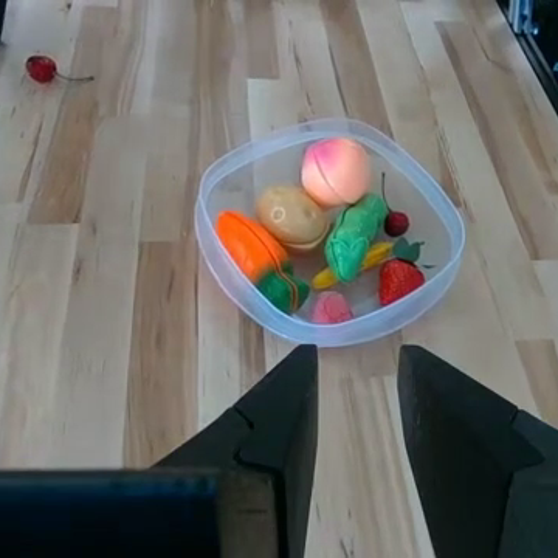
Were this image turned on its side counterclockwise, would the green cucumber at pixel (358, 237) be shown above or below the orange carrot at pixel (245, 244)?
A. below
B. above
B
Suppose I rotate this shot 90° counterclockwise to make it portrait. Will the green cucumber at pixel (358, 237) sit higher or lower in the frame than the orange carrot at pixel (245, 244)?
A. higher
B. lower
A
